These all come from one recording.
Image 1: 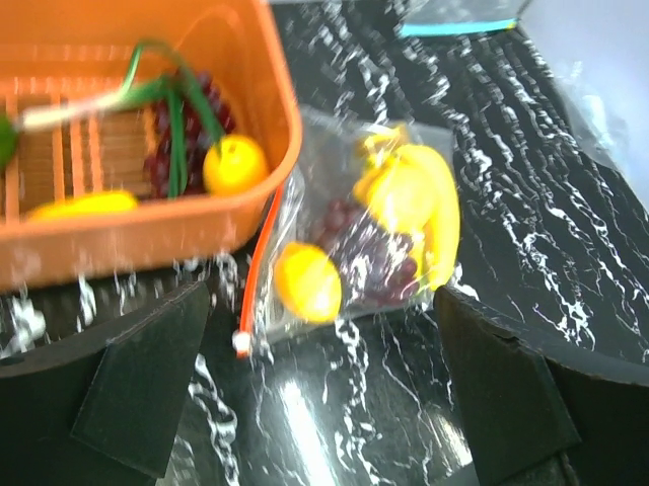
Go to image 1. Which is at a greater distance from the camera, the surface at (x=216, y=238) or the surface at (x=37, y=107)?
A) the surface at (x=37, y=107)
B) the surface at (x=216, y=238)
A
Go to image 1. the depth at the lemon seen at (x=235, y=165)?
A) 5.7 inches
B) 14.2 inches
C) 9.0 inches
B
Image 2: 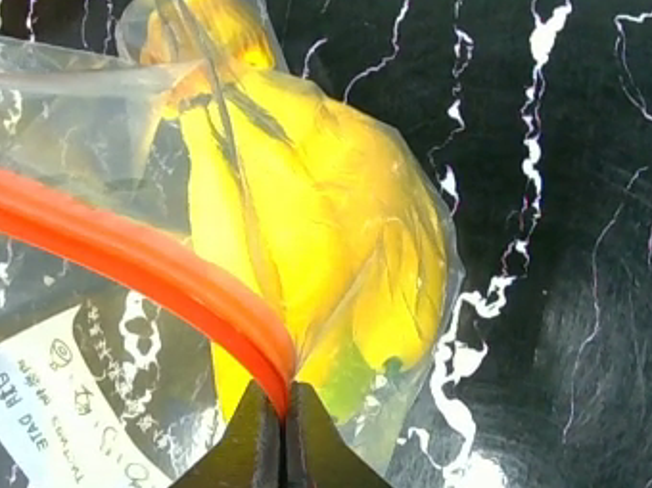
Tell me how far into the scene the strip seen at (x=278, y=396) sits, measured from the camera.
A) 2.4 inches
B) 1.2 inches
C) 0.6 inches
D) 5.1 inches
D
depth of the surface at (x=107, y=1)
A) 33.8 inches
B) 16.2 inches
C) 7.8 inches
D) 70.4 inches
B
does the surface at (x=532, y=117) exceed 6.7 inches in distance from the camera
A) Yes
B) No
A
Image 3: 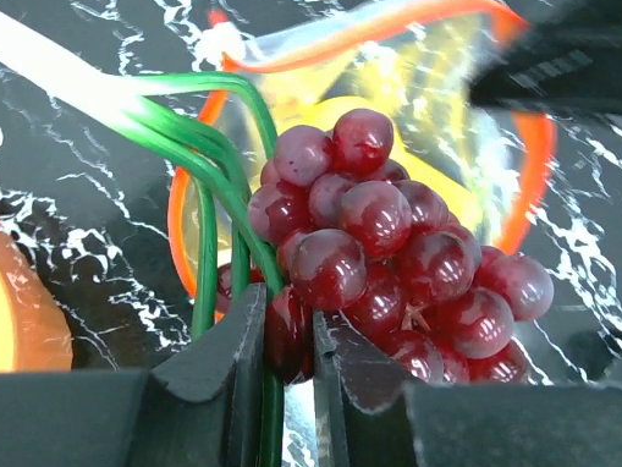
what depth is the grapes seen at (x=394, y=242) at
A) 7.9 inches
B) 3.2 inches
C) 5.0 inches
C
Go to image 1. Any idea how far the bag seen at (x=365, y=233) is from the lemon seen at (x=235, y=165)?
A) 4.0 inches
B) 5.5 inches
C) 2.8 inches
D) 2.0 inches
B
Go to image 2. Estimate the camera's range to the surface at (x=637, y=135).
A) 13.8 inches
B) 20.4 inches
A
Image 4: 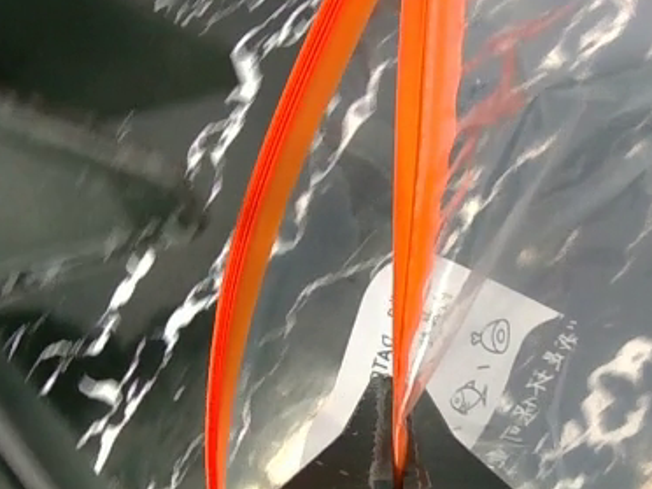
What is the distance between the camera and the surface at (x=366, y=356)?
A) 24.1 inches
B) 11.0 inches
B
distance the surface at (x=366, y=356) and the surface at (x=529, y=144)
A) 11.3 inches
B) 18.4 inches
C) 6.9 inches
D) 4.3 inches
D
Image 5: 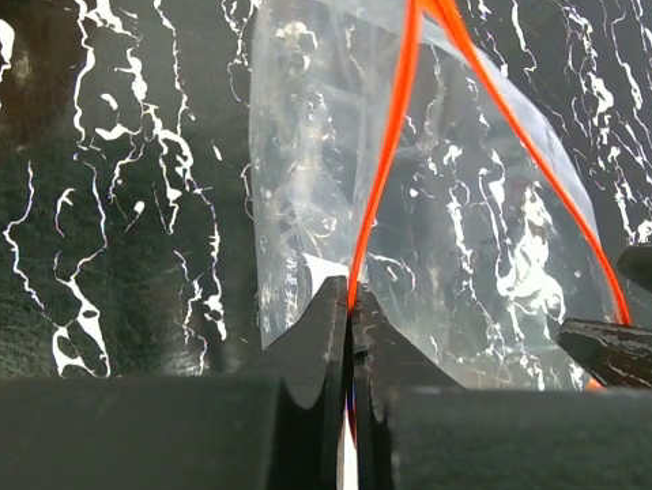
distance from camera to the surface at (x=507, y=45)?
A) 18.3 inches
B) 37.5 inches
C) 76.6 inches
A
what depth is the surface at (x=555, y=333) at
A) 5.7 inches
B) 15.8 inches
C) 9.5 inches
B
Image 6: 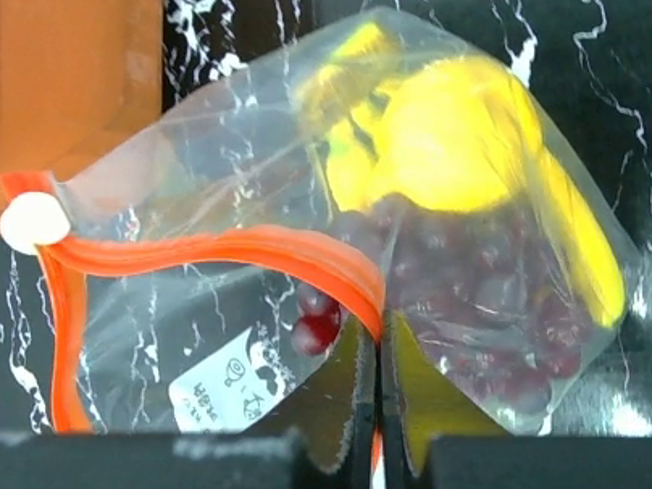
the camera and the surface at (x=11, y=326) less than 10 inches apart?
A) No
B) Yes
A
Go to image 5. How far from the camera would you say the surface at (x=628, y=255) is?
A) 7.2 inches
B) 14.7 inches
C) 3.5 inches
A
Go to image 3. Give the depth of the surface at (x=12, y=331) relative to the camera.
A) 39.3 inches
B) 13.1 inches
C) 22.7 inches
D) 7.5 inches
D
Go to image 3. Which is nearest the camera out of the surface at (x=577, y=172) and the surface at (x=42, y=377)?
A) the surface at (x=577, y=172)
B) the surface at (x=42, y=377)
B
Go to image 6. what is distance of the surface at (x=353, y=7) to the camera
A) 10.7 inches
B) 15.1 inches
B
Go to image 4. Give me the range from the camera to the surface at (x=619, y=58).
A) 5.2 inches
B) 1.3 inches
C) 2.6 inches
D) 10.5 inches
D
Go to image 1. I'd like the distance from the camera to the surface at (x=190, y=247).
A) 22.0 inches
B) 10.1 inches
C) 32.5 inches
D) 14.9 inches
D
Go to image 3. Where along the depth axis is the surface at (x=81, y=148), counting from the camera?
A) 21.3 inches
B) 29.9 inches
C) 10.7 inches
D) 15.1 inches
D
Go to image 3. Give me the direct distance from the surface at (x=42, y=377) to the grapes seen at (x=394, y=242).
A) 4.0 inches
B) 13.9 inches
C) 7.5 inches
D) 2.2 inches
A
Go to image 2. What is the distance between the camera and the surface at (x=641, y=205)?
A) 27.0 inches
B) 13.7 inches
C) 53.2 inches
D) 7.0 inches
B
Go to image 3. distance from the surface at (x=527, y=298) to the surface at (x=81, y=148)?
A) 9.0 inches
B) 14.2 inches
B
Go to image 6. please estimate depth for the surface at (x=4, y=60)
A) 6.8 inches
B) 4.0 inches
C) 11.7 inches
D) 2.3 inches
C
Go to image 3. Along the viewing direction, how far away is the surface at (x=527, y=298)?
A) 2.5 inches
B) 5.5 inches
B
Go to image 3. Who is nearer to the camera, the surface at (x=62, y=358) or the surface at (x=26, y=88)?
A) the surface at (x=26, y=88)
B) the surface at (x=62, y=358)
B
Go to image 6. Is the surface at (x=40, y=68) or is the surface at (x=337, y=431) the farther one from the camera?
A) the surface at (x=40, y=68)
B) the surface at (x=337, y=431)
A
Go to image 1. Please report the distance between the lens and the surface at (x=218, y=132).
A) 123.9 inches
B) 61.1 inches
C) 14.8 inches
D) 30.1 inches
C
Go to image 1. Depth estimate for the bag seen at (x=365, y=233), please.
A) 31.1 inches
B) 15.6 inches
B
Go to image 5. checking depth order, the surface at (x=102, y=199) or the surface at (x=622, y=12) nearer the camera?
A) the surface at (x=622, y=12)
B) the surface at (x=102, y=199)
B
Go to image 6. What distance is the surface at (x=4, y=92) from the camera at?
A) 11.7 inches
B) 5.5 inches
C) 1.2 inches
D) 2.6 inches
A
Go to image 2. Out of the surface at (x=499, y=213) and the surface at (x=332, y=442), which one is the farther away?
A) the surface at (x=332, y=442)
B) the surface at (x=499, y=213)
B
